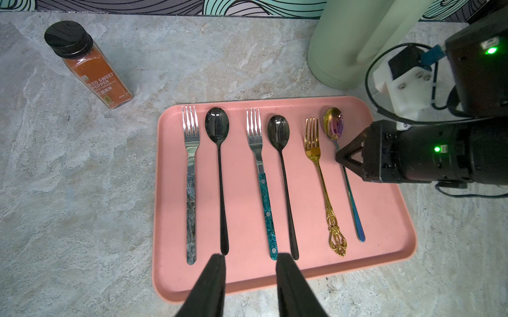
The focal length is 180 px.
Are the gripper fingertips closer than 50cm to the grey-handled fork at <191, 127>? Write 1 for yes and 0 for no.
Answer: 1
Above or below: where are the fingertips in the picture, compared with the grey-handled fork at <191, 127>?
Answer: below
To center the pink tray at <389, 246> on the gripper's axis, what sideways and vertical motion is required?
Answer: 20.9cm right; 14.4cm down
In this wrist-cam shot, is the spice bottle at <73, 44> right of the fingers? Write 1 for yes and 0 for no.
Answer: 0
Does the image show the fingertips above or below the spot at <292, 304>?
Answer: above
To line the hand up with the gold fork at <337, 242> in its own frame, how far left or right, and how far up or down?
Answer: 12.8cm right; 13.4cm down
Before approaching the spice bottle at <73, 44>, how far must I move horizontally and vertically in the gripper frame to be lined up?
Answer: 21.1cm left; 10.8cm up
